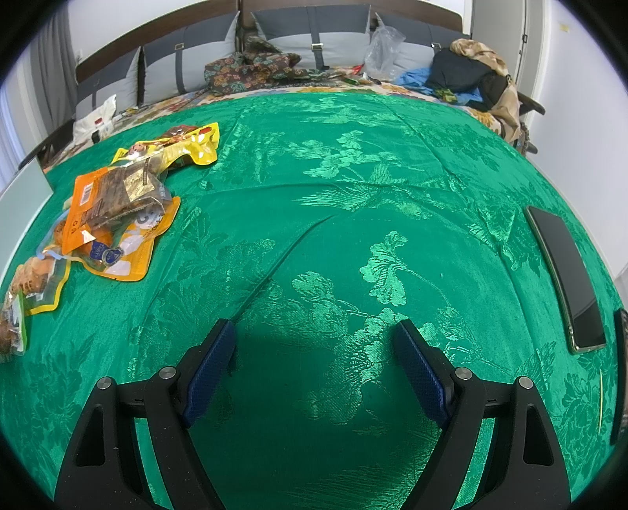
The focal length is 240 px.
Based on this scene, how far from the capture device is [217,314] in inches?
5.03

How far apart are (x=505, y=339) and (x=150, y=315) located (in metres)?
0.223

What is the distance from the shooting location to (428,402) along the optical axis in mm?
68

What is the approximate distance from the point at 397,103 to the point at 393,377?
47.6cm

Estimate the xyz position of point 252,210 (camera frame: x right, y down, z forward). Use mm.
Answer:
(-46, -38, 180)

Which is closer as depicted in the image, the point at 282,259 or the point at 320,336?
the point at 320,336

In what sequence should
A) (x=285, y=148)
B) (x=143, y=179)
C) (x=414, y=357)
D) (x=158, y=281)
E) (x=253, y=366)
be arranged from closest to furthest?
(x=414, y=357), (x=253, y=366), (x=158, y=281), (x=143, y=179), (x=285, y=148)

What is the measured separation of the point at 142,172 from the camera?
0.577 ft

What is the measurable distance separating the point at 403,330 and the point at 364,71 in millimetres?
1149

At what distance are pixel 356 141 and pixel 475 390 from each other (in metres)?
0.268

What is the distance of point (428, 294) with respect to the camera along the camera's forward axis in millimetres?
133

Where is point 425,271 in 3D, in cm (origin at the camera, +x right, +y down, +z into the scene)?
(7.2, 0.8, 14.3)

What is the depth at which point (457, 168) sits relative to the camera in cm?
22.7

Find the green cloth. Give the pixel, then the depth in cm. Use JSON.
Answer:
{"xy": [353, 235], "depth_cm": 16.2}

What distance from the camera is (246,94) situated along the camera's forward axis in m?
0.696

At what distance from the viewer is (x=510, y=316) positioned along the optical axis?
0.118 meters

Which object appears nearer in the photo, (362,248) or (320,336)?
(320,336)

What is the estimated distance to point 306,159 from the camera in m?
0.228
